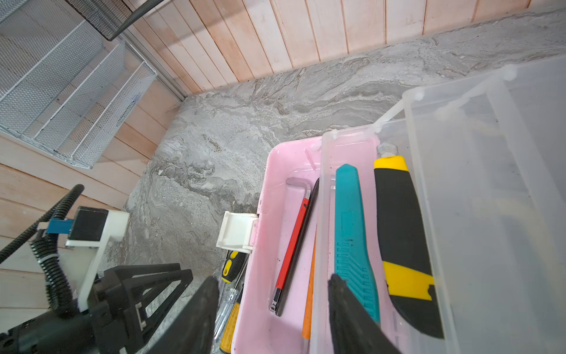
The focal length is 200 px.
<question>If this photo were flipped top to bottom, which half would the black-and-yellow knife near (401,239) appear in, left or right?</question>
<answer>right</answer>
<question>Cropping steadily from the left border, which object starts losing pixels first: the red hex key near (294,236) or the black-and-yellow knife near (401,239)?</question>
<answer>the red hex key</answer>
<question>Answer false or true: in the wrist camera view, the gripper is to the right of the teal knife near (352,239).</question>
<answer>false</answer>
